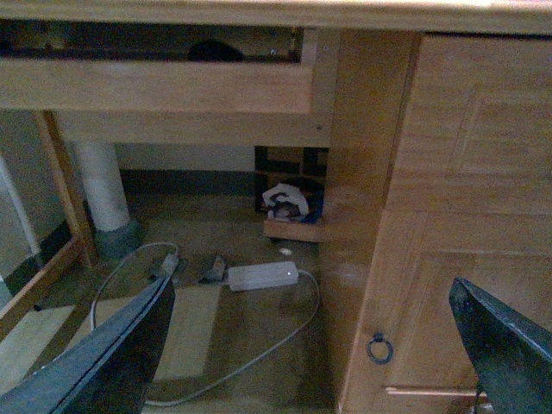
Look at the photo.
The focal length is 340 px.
Which has the larger depth value, the spot at pixel (285,336) or the spot at pixel (489,157)?
=> the spot at pixel (285,336)
Where along the depth axis is the spot at pixel (520,388), counting from the camera?
=> 7.6 centimetres
How far back from the lens is the spot at pixel (470,297)?
=> 9.1 centimetres
How far away from the viewer does the spot at pixel (252,392) sit?
=> 75.7 centimetres
How far off is the spot at pixel (470,297) from the spot at pixel (283,93)?
=> 30.1 centimetres
